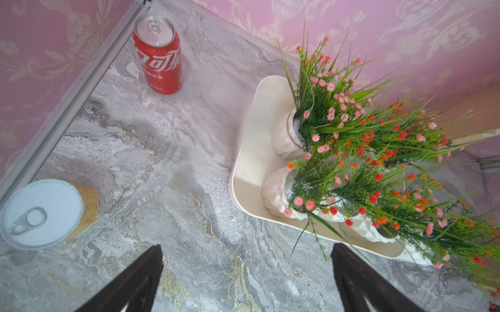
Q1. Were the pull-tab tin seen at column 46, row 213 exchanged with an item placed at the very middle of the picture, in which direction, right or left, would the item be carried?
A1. left

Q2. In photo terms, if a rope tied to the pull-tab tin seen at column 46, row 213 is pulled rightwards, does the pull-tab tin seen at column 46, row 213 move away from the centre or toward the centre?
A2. toward the centre

